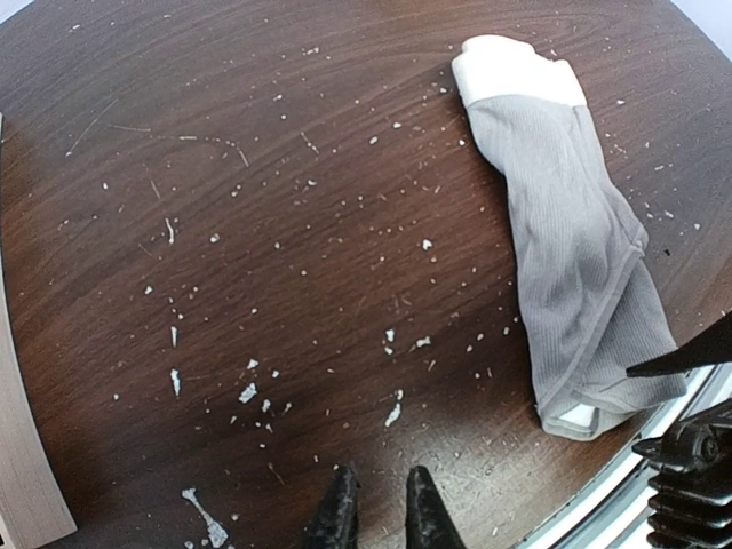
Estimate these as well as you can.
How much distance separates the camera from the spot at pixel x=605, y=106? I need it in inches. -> 9.6 in or so.
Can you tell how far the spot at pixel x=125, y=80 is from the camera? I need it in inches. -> About 8.5 in.
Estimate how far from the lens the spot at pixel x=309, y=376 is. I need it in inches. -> About 6.7 in.
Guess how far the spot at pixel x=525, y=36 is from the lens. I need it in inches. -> Roughly 10.2 in from the viewpoint.
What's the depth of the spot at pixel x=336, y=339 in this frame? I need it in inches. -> It's 7.0 in away.
